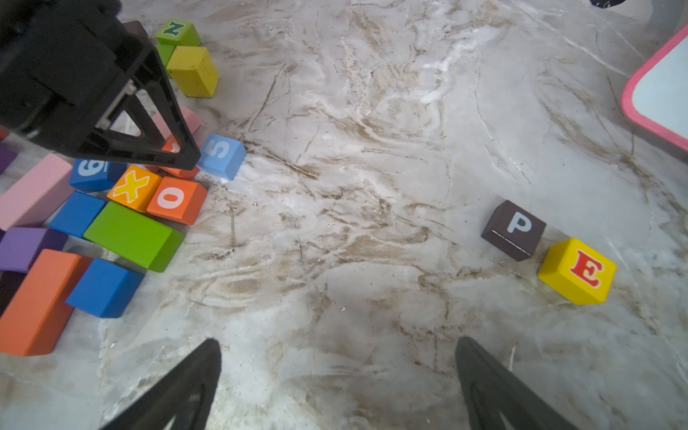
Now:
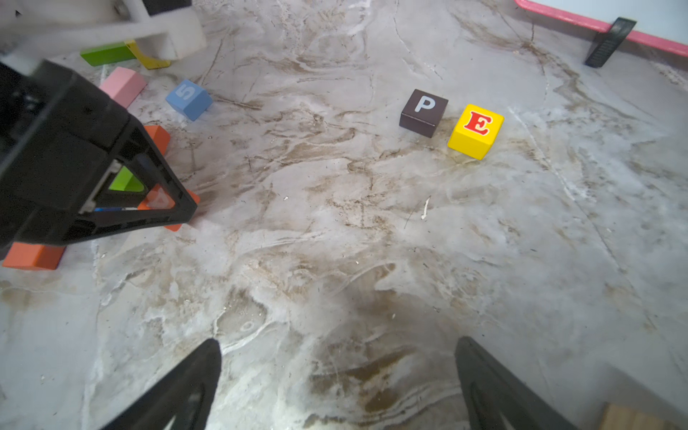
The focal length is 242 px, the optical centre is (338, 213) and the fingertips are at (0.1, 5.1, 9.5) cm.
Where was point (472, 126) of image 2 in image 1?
[580, 271]
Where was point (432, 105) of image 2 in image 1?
[528, 227]
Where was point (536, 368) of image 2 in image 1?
out of view
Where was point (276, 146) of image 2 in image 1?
[334, 233]
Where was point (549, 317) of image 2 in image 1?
out of view
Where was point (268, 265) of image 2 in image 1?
[317, 402]
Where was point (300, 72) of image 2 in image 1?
[365, 139]
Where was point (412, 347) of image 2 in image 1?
out of view
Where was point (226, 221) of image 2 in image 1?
[268, 326]
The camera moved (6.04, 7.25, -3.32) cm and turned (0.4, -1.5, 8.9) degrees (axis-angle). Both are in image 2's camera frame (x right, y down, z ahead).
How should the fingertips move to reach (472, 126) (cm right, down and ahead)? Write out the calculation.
In image 1: (580, 271)
Lens distortion: small
Without the rotation = (580, 271) rotated by (-0.4, 1.5, -8.9) degrees = (600, 235)
Parallax in x = 600 - 472 = 128 px
Pixels from centre = 600 - 338 = 262 px
Depth = (focal length × move right - pixels from centre × move ahead) / parallax = (242 × 6.04 - 262 × (-3.32)) / 128 = (1461.68 - (-869.84)) / 128 = 2331.52 / 128 = 18.2 cm
Right of the camera ≈ 10.1 cm
Down from the camera ≈ -6.1 cm
Offset = (right, down, depth) - fingertips = (10.1, -6.1, 18.2) - (0.1, 5.1, 9.5) = (10.0, -11.2, 8.7) cm
Between the fingers? no
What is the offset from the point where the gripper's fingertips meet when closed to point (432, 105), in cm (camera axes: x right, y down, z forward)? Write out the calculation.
In image 1: (528, 227)
Lens distortion: small
Without the rotation = (528, 227) rotated by (-0.4, 1.5, -8.9) degrees = (538, 198)
Parallax in x = 538 - 432 = 106 px
Pixels from centre = 538 - 338 = 200 px
Depth = (focal length × move right - pixels from centre × move ahead) / parallax = (242 × 6.04 - 200 × (-3.32)) / 106 = (1461.68 - (-664)) / 106 = 2125.68 / 106 = 20.1 cm
Right of the camera ≈ 7.7 cm
Down from the camera ≈ -8.3 cm
Offset = (right, down, depth) - fingertips = (7.7, -8.3, 20.1) - (0.1, 5.1, 9.5) = (7.6, -13.4, 10.6) cm
Between the fingers? no
